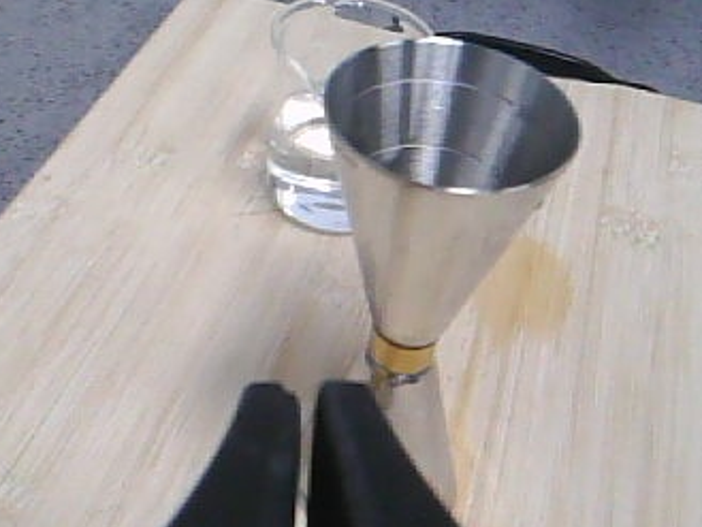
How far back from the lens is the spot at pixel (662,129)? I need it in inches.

15.4 in

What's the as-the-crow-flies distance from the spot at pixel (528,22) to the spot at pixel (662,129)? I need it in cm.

10.7 cm

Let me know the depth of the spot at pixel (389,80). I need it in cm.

20.9 cm

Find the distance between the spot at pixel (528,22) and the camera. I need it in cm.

47.4 cm

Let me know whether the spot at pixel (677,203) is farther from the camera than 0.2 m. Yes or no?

Yes

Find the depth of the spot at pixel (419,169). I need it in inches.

8.5 in

